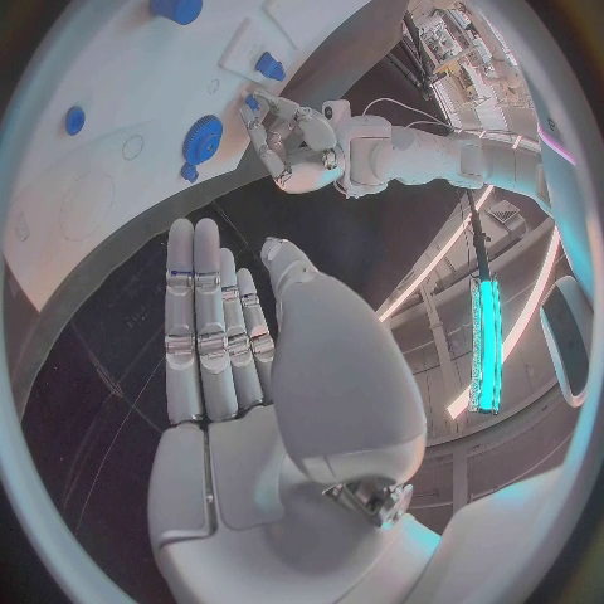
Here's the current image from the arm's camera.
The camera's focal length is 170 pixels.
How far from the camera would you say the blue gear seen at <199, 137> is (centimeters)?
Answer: ~15.1 cm.
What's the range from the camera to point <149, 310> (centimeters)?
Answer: ~54.8 cm.
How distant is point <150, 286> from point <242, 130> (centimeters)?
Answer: ~65.0 cm.
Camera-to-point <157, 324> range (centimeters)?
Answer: ~56.7 cm.
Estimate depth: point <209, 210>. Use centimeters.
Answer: ~82.8 cm.
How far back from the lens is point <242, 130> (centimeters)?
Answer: ~23.3 cm.
